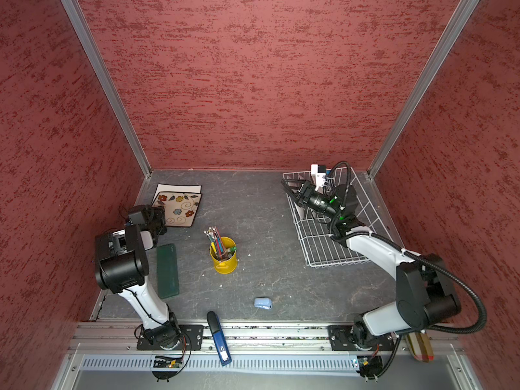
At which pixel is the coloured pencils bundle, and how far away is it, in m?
(221, 251), 0.842 m
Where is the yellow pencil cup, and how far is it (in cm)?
(227, 266), 82.7 cm
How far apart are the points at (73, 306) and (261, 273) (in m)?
0.630
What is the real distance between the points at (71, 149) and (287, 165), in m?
0.932
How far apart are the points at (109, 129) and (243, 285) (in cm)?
81.5
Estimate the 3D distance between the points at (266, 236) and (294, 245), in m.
0.124
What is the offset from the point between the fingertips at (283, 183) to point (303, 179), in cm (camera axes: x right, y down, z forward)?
5.1, -0.8, -7.2
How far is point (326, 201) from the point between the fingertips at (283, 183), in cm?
15.0
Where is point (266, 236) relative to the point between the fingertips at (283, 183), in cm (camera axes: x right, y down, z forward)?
-4.0, 21.5, 21.8
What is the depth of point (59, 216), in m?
0.696
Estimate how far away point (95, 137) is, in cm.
86.3
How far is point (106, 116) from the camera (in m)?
0.934
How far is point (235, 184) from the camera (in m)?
1.198
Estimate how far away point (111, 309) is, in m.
0.807
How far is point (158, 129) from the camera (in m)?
1.087
